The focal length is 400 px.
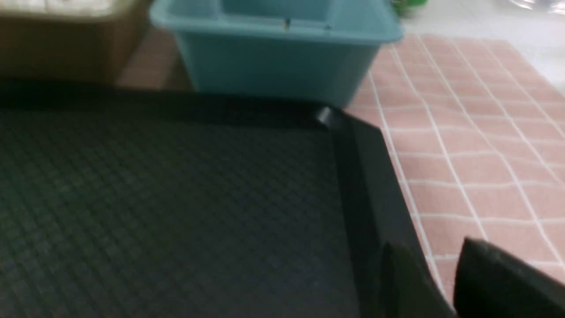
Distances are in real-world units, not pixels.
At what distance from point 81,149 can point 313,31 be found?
0.725 feet

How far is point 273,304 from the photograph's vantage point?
0.788 feet

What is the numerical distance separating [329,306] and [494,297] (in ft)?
0.541

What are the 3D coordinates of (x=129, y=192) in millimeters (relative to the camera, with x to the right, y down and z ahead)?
(-120, 20, 300)

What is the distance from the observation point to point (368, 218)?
277mm

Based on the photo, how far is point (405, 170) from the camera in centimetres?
36.6

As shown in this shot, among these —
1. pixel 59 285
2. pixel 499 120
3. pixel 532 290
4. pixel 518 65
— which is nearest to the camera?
pixel 532 290

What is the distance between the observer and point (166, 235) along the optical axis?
27.3 cm

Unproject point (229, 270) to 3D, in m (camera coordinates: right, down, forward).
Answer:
(-0.039, 0.067, 0.256)

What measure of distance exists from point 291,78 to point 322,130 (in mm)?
64

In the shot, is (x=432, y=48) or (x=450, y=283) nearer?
(x=450, y=283)

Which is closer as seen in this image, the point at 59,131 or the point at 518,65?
the point at 59,131

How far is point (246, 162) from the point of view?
0.336 meters

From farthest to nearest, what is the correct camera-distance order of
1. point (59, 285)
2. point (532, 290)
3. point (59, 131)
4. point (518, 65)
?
point (518, 65), point (59, 131), point (59, 285), point (532, 290)

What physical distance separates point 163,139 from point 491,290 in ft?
1.015

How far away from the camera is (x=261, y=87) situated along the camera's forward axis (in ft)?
1.349

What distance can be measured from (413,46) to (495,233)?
0.358 metres

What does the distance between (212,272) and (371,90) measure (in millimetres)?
309

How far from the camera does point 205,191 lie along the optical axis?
1.011 ft

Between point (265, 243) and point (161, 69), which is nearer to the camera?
point (265, 243)

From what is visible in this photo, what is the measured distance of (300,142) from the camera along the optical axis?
14.24 inches

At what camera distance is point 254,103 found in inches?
15.66

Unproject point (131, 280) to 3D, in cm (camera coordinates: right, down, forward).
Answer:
(-9.7, 7.0, 24.6)
